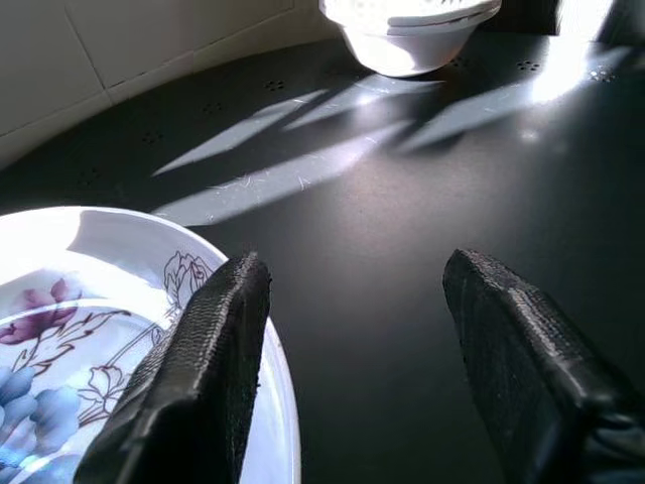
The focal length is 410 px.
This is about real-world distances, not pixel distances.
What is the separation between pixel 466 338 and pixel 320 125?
22.2 cm

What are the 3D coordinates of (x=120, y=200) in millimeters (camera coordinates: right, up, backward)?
(-124, 23, -250)

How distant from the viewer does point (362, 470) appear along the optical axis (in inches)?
5.55

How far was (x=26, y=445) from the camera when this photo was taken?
0.14 m

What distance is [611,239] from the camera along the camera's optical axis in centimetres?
20.5

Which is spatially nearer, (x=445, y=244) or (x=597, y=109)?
(x=445, y=244)

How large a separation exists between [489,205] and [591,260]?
0.184 feet

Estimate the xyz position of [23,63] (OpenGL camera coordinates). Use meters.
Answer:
(-0.200, 0.117, -0.274)

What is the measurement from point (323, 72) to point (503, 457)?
1.046 ft

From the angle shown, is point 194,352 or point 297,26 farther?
point 297,26

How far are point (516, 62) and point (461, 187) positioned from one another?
0.564ft

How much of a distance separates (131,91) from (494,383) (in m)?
0.35

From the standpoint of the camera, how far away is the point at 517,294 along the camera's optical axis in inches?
2.99

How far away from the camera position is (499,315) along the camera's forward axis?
75 millimetres

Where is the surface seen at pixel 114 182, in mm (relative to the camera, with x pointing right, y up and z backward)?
(-134, 36, -262)

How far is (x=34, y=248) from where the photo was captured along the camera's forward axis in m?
0.17

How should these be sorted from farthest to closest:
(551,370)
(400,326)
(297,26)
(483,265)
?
(297,26)
(400,326)
(483,265)
(551,370)

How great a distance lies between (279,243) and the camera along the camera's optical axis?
8.38 inches

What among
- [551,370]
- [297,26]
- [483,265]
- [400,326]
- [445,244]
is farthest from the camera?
[297,26]

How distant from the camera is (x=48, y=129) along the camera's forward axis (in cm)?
30.2

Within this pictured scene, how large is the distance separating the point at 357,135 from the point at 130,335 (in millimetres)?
186

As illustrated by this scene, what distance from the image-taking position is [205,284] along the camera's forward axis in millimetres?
85

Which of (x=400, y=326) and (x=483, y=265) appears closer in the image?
(x=483, y=265)
